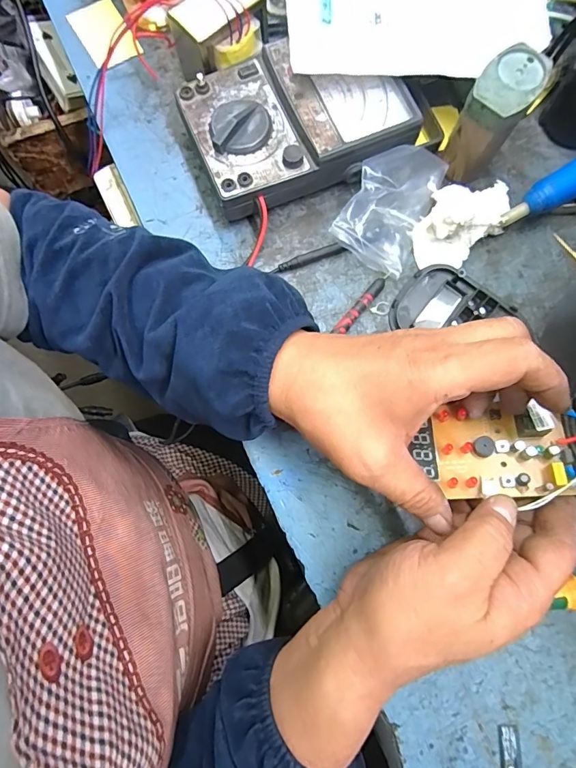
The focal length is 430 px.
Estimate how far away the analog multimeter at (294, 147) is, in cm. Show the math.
Edge pixels: (205, 172), (404, 83)
True size ≈ 17.5 cm
Apparent size = √((404 − 205)² + (172 − 83)²) = 218 px
Depth = focal length × true size ÷ apparent size = 430 × 17.5 ÷ 218 = 34.5 cm
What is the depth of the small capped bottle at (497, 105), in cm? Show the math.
Edge pixels: (540, 52), (447, 179)
True size ≈ 12.0 cm
Apparent size = √((540 − 447)² + (179 − 52)²) = 157 px
Depth = focal length × true size ÷ apparent size = 430 × 12.0 ÷ 157 = 32.9 cm
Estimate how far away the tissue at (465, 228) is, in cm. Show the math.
Edge pixels: (412, 231), (501, 231)
True size ≈ 7.1 cm
Apparent size = 501 − 412 = 89 px
Depth = focal length × true size ÷ apparent size = 430 × 7.1 ÷ 89 = 34.3 cm
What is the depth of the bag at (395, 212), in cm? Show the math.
Edge pixels: (422, 146), (368, 267)
True size ≈ 10.4 cm
Apparent size = √((422 − 368)² + (267 − 146)²) = 133 px
Depth = focal length × true size ÷ apparent size = 430 × 10.4 ÷ 133 = 33.6 cm
